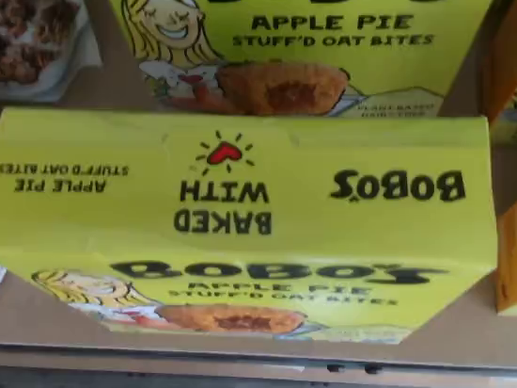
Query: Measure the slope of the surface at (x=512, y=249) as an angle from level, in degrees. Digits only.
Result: 90
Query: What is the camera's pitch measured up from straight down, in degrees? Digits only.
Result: 19
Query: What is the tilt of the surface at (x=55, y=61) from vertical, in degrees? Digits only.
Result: 0
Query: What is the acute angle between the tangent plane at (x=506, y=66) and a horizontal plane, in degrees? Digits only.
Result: 90
